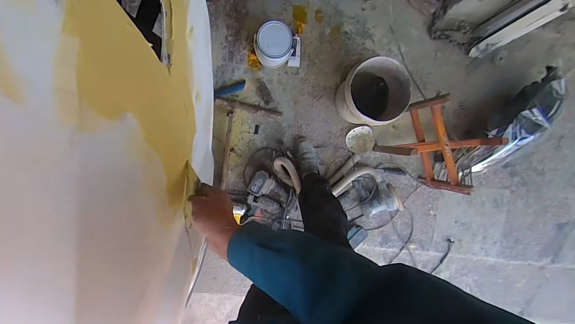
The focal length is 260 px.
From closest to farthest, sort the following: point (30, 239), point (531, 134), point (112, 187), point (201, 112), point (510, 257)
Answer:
point (30, 239) → point (112, 187) → point (201, 112) → point (531, 134) → point (510, 257)

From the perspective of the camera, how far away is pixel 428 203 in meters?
1.35

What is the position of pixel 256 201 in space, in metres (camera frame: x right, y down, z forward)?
(-0.143, 0.183, 1.230)

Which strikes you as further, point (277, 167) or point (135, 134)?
point (277, 167)

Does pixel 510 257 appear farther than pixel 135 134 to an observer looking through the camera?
Yes

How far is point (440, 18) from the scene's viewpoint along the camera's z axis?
1.31m

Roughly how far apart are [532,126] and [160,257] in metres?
1.52

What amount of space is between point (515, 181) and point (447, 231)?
452 millimetres

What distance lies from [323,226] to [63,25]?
0.76 meters

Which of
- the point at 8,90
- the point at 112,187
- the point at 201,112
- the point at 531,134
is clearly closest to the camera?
the point at 8,90

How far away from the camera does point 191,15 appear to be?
50.2cm

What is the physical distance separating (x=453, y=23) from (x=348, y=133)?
77.6 cm

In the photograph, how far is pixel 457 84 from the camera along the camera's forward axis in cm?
136.5

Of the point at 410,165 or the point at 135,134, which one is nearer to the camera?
the point at 135,134

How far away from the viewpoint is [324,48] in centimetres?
127.0

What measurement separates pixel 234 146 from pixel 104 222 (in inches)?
37.12

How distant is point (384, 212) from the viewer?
52.29 inches

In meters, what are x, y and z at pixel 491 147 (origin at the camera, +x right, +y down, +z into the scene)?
(0.856, -0.060, 1.105)

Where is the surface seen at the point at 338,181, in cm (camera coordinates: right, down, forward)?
(24.6, 9.6, 128.6)

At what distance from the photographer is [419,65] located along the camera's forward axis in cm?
135.3

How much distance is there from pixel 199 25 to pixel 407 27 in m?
1.18

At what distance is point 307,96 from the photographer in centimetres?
127.7

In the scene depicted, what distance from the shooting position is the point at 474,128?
1313 millimetres
